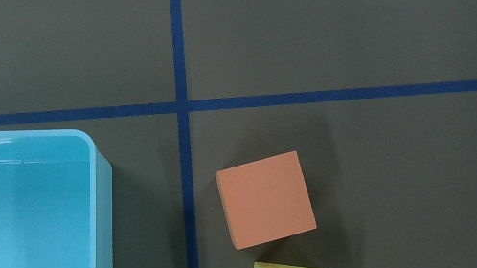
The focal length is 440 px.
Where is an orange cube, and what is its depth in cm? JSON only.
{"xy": [262, 192], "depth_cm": 33.9}
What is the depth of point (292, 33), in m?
0.41
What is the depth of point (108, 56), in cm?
40.7
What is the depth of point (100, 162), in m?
0.32
